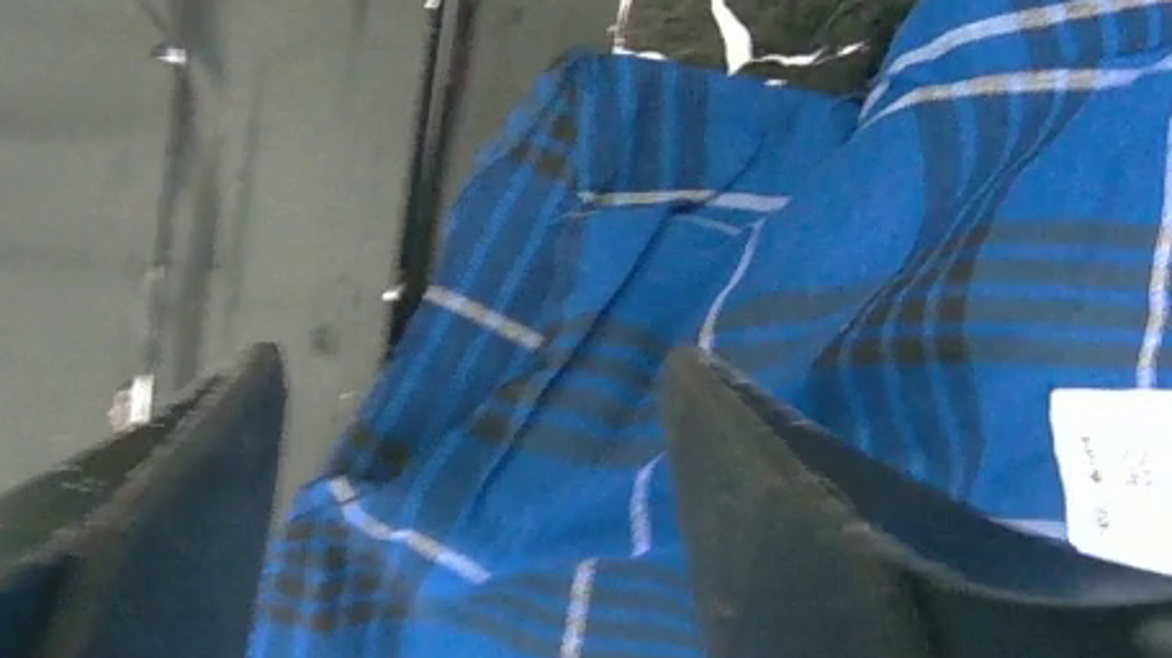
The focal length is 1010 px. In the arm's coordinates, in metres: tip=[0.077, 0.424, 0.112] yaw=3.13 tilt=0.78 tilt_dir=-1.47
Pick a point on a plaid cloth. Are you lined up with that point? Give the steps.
Plaid cloth: at (1052, 204)
Where the gripper would land if lowered vertically: (518, 281)
Error right in the picture ≈ 0.117 m
Error up in the picture ≈ 0.018 m
Picture right, in the arm's axes = (cos(yaw), sin(yaw)) = (cos(3.13), sin(3.13)) = (-1.000, 0.012)
Picture up, in the arm's axes = (-sin(yaw), cos(yaw)) = (-0.012, -1.000)
Move = error right × picture right + error up × picture up = 0.117 × (-1.000, 0.012) + 0.018 × (-0.012, -1.000) = (-0.117, -0.017) m
Target = tip + move = (0.077, 0.424) + (-0.117, -0.017) = (-0.040, 0.407) m
Distance to move = √((-0.117)² + (-0.017)²) = 0.118 m
Lined up (within 0.02 m)? 0.118 ≥ 0.02, so no
